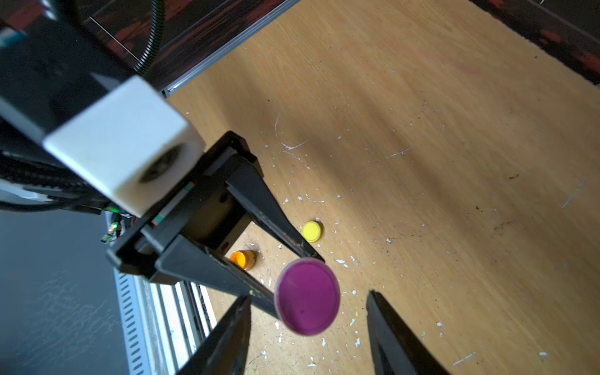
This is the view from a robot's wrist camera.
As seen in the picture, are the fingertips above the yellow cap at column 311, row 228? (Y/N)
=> N.
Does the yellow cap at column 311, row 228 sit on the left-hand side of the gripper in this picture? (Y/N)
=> N
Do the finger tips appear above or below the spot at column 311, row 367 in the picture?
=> The finger tips appear above the spot at column 311, row 367 in the picture.
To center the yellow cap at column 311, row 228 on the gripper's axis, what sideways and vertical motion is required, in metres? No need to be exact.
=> The gripper should go 0.01 metres right and 0.13 metres down.
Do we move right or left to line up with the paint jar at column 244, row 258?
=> It's left for the paint jar at column 244, row 258.
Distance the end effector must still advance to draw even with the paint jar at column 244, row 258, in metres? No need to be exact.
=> The paint jar at column 244, row 258 is 0.20 metres ahead.
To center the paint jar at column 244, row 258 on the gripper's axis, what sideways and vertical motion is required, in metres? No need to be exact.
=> The alignment correction needed for the paint jar at column 244, row 258 in the end effector's frame is 0.10 metres left and 0.17 metres down.
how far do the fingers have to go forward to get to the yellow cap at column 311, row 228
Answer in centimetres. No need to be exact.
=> 22 centimetres along the approach axis.
